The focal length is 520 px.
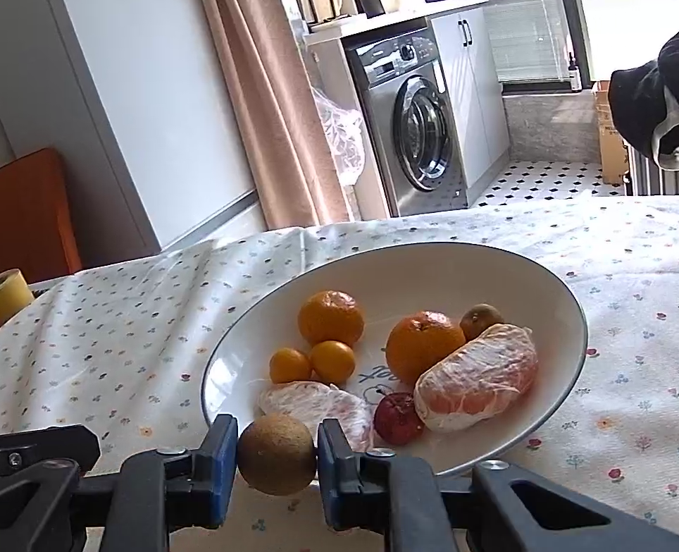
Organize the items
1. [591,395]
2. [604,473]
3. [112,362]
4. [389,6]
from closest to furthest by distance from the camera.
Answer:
[604,473] < [591,395] < [112,362] < [389,6]

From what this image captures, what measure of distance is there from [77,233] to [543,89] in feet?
7.755

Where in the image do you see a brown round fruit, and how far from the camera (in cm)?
(277, 453), 11.8 cm

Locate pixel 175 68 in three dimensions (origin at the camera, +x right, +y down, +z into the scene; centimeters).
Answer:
(-35.8, -47.3, 108.4)

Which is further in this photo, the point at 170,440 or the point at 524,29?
the point at 524,29

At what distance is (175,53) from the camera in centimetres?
107.7

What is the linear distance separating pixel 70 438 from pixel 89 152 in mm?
1028

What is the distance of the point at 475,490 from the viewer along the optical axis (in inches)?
3.33

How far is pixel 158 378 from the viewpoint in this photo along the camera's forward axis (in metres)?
0.349

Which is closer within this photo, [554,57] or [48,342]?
[48,342]

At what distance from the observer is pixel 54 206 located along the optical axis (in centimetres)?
104.3

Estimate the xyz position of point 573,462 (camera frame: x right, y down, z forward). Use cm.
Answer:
(10.9, 8.3, 21.4)

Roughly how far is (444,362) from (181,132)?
3.344 feet

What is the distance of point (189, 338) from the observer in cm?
39.2

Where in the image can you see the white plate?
(558, 287)

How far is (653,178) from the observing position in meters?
1.014

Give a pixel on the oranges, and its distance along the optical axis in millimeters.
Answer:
[424,345], 266 millimeters

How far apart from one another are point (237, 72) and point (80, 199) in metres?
0.490

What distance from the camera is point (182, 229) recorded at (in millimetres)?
1135

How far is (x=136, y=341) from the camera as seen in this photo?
1.387ft
